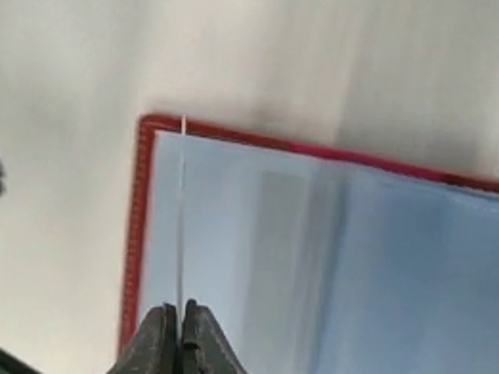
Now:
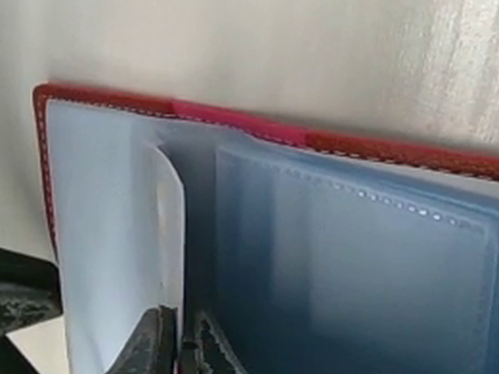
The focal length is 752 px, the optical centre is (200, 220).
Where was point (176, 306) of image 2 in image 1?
on the gripper
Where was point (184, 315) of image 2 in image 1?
on the gripper
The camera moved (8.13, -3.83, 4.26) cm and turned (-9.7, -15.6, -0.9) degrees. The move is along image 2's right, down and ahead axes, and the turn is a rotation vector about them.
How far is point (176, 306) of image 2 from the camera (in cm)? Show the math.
Match in image 1: it moves with the camera, so can't triangulate
Depth ≈ 14.7 cm
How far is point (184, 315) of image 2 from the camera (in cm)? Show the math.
Match in image 1: it moves with the camera, so can't triangulate
Depth ≈ 15.2 cm
